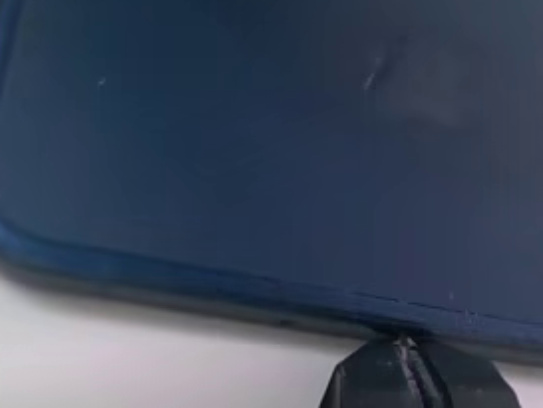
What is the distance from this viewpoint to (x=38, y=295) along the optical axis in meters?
0.109

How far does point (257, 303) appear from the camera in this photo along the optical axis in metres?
0.098

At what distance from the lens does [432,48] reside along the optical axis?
11.9cm

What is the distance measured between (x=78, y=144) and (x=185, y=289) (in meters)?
0.023

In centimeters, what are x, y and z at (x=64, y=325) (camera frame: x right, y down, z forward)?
(-2.8, 1.7, 10.8)

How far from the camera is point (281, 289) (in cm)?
9.8

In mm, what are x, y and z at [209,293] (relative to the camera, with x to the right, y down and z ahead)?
(-8, 11, 99)

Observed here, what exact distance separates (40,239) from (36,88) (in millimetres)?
20

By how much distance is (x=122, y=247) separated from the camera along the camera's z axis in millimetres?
101

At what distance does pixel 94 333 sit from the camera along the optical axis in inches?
4.22

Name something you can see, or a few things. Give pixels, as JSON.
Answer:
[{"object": "phone", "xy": [386, 132]}]

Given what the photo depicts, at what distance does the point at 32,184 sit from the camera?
0.340ft

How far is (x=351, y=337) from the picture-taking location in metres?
0.101
